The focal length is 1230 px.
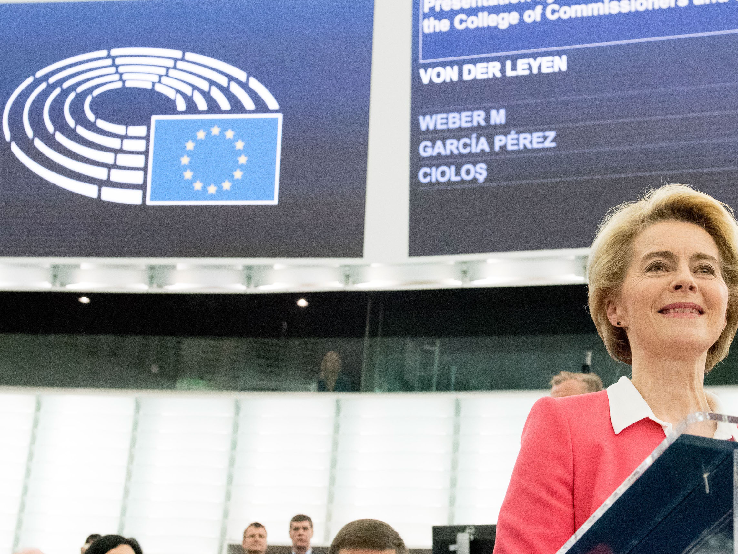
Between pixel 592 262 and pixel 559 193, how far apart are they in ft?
25.2

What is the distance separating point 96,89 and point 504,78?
3.53m

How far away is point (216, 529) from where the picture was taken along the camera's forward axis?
1104cm

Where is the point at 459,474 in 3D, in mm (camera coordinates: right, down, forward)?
(785, 1706, 10537)

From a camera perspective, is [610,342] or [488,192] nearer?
[610,342]

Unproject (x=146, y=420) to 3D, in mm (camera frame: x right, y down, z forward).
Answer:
(-2054, 1327, 11388)

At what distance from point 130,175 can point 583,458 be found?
30.7 feet

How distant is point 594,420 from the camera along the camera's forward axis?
53.1 inches

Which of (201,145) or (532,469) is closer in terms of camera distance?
(532,469)

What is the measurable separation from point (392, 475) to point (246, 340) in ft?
6.22

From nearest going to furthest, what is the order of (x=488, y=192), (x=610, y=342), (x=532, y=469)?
1. (x=532, y=469)
2. (x=610, y=342)
3. (x=488, y=192)

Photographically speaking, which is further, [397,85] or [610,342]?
[397,85]

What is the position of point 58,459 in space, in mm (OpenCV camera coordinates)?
(-2883, 1700, 11460)

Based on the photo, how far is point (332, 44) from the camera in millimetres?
10185

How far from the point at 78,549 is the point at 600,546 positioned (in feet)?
35.3

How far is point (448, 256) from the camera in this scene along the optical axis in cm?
936

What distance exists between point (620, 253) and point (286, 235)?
8.44 meters

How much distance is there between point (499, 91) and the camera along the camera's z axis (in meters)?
9.48

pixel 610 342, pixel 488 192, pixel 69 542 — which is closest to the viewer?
pixel 610 342

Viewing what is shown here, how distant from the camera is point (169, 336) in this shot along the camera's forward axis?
38.1ft

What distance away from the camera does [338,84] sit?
397 inches

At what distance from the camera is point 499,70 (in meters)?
9.51

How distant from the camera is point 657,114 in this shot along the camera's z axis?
29.5 feet
